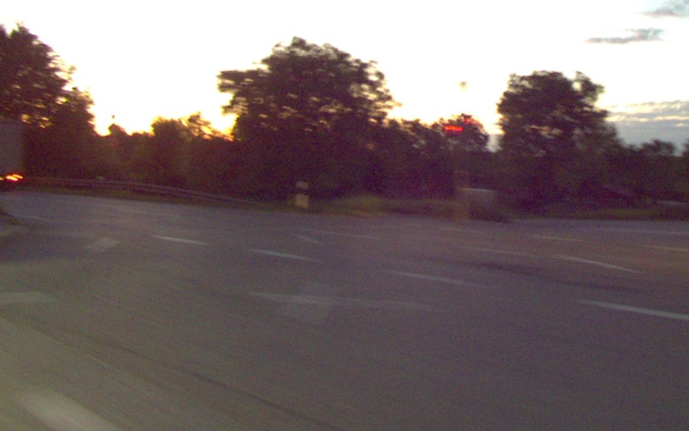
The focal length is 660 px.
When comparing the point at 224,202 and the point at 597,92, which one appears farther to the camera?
the point at 597,92

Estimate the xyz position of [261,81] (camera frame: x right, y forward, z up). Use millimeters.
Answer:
(-3767, 30631, 6001)

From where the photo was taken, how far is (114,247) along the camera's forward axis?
39.1 feet

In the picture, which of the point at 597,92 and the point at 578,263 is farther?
the point at 597,92

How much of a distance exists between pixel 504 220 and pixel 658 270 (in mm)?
12494

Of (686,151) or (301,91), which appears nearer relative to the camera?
(301,91)

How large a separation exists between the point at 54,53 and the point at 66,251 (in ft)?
160

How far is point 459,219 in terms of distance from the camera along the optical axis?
21.9m

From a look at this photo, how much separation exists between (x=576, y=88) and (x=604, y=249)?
5016cm

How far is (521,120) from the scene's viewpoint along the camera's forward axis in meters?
57.5

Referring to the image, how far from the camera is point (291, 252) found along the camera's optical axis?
36.9ft

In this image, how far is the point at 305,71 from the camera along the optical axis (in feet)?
88.5

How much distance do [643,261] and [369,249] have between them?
4.78m

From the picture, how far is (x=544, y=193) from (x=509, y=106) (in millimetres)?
8655

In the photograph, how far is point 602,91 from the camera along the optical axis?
57511 millimetres

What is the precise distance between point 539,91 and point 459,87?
4234cm

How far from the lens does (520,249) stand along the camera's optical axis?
1266 cm

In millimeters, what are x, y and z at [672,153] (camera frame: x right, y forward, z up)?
(33324, 63723, 5967)

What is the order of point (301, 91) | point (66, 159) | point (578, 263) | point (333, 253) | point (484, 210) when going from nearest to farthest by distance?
point (578, 263) → point (333, 253) → point (484, 210) → point (301, 91) → point (66, 159)

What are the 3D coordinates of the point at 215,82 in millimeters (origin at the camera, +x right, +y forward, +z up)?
(-5631, 29564, 5717)

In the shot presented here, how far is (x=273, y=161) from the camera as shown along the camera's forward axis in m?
30.3

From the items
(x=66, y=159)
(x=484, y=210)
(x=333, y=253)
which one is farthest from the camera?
(x=66, y=159)

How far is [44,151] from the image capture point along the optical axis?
53639 millimetres
